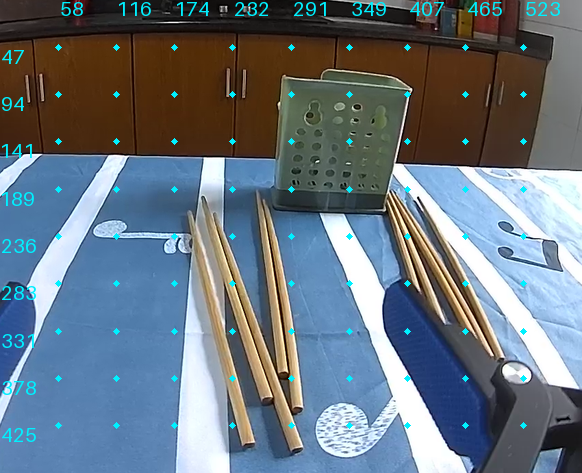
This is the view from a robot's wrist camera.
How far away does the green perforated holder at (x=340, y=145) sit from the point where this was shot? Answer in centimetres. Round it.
42

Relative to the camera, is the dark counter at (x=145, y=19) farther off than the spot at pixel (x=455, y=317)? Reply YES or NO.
YES

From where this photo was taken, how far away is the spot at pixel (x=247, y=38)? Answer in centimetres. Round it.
135

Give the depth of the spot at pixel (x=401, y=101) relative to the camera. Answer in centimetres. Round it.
40

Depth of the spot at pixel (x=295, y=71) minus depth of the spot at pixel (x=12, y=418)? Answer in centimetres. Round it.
127

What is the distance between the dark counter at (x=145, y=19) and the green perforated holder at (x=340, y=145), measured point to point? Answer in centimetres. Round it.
125

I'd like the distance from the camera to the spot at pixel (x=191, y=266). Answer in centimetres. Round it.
35

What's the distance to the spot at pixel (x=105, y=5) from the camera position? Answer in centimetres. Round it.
160

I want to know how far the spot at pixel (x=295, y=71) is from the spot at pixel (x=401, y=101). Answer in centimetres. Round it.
116

